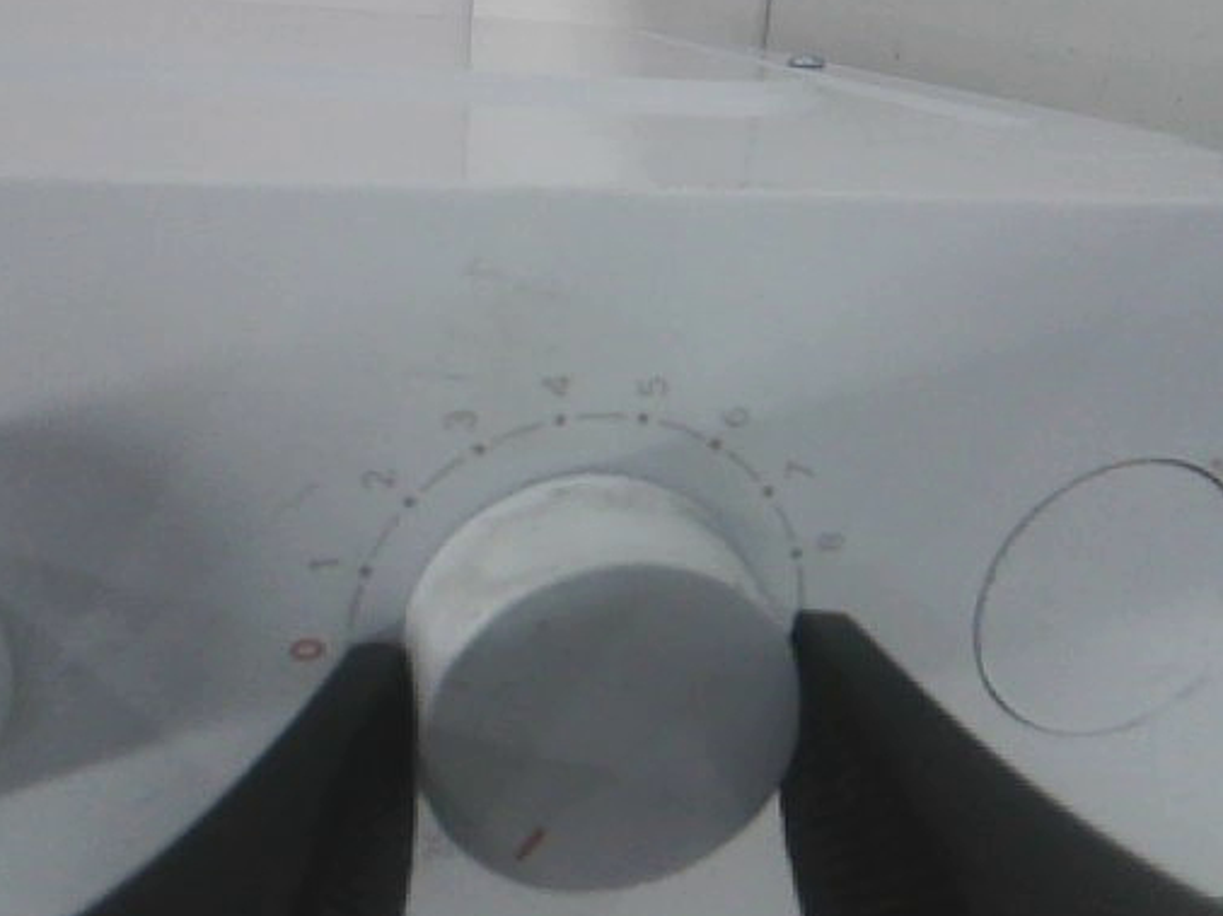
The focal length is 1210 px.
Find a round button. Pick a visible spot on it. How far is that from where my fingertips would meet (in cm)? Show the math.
Where the fingertips would meet: pixel (573, 718), depth ≈ 12.0 cm
Round button: pixel (1115, 593), depth ≈ 13.9 cm
Forward = object depth − fingertip depth = 13.9 − 12.0 = 1.9 cm
Right of the fingertips ≈ 6.2 cm
Down from the fingertips ≈ -1.0 cm
Distance = √(forward² + right² + down²) = √(1.9² + 6.2² + (-1.0)²) = 6.6 cm
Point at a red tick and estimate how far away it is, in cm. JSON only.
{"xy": [537, 842], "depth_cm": 11.2}
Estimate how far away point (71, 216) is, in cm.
10.2
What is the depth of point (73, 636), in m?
0.12
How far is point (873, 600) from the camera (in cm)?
13.2
